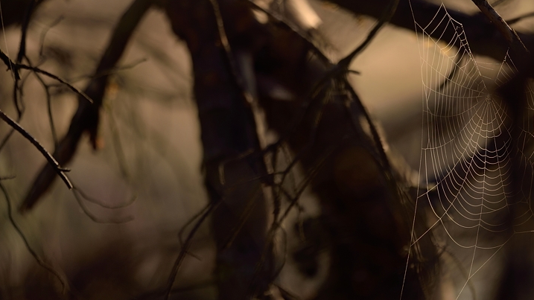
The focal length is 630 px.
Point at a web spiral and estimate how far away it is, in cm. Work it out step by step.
Position in the image: (474, 147)
Endpoints: (441, 5), (482, 264)
Span in the image = √((482 - 441)² + (264 - 5)²) = 262 px
Actual span ≈ 27.7 cm
Distance = focal length × actual span / span in the image = 630 × 27.7 / 262 = 66.6 cm
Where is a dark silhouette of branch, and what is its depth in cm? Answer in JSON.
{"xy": [93, 98], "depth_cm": 60.1}
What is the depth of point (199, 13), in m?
0.55
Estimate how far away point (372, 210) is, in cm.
62.4
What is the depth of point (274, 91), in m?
0.61
